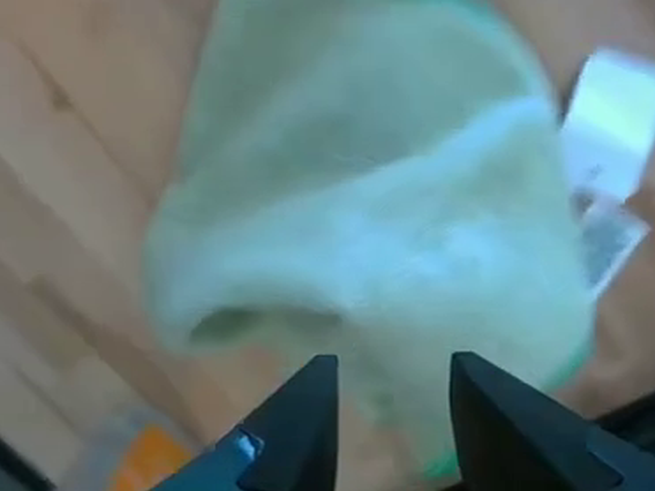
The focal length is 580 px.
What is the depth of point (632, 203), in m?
0.240
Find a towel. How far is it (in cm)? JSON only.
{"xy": [375, 219], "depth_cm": 16.8}
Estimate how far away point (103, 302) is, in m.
0.291
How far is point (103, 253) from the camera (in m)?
0.278
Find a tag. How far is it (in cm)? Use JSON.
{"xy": [608, 122], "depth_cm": 22.4}
